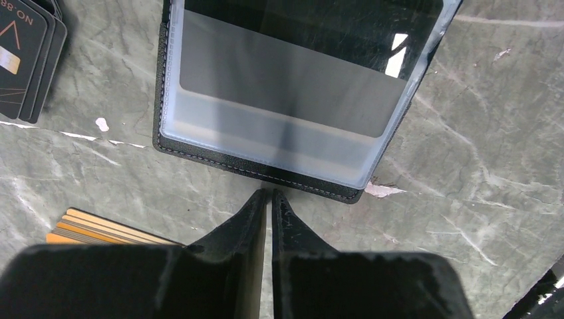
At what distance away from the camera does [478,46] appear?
0.111m

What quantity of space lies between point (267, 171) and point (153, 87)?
63 mm

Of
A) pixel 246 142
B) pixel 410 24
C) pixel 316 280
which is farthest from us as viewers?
pixel 246 142

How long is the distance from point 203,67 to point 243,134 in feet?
0.104

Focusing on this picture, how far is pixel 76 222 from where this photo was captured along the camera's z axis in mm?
167

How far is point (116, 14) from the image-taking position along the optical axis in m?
0.113

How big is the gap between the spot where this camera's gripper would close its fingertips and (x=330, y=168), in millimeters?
36

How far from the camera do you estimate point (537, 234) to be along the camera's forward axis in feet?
0.509

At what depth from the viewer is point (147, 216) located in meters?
0.165

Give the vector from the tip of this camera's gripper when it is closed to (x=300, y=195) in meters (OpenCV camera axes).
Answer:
(0.016, 0.001, 0.002)

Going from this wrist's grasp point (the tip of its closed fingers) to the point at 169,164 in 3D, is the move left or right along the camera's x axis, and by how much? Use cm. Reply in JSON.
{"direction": "left", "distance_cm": 5.1}

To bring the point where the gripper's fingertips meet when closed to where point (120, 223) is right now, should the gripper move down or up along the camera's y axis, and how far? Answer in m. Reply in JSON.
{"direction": "down", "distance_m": 0.020}

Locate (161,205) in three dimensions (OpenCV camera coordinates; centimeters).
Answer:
(-6.7, 2.5, 16.0)

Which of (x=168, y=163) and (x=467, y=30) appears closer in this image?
(x=467, y=30)

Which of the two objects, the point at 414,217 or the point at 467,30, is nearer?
the point at 467,30

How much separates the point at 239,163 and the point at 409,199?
0.089 meters

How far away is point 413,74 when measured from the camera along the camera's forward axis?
0.110 m

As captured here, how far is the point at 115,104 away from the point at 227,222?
0.272ft

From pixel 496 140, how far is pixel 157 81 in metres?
0.154

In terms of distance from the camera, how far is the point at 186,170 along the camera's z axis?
0.485ft

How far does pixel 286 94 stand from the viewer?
115 millimetres

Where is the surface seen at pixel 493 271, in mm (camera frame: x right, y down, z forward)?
(128, 66, 171)

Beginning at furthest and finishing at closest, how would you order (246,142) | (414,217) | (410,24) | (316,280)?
(414,217)
(246,142)
(410,24)
(316,280)

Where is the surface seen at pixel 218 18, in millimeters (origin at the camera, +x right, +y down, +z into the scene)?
(-22, -51, 101)

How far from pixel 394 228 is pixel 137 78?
15.0 cm

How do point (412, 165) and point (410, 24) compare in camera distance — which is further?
point (412, 165)

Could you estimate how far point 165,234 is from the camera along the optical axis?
171mm
